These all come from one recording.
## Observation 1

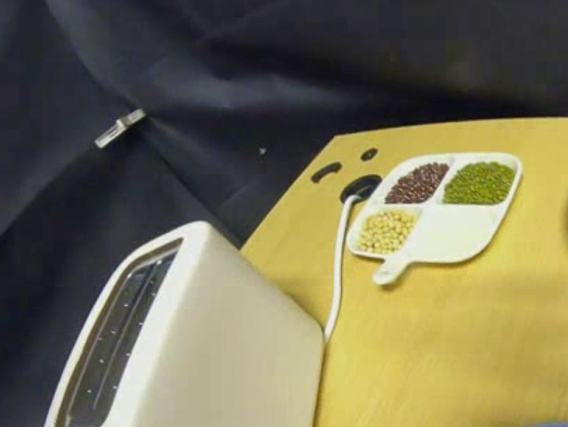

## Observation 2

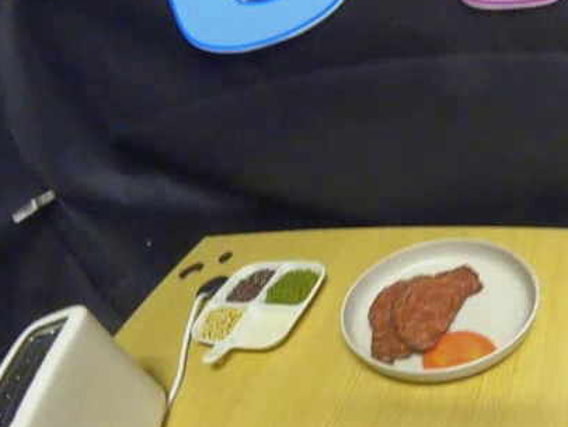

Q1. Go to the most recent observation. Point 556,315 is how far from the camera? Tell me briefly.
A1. The distance between the lens and point 556,315 is 38.0 cm.

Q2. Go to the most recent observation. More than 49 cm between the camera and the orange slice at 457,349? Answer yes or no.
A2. No

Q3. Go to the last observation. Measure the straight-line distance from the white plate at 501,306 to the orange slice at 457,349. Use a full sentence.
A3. The distance separating the white plate at 501,306 and the orange slice at 457,349 is roughly 7.8 cm.

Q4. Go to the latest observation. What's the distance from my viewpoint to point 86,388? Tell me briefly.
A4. In camera coordinates, point 86,388 has a depth of 37.0 cm.

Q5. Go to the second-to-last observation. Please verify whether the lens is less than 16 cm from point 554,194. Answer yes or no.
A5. No

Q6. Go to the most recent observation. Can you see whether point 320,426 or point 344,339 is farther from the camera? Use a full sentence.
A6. Of point 320,426 and point 344,339, the more remote from the camera is point 344,339.

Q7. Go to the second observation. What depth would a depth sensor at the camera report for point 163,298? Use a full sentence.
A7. Seen from the camera, point 163,298 lies at a depth of 73.5 cm.

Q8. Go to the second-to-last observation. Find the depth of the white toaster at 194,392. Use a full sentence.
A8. The z-distance from the camera to the white toaster at 194,392 is 23.9 cm.

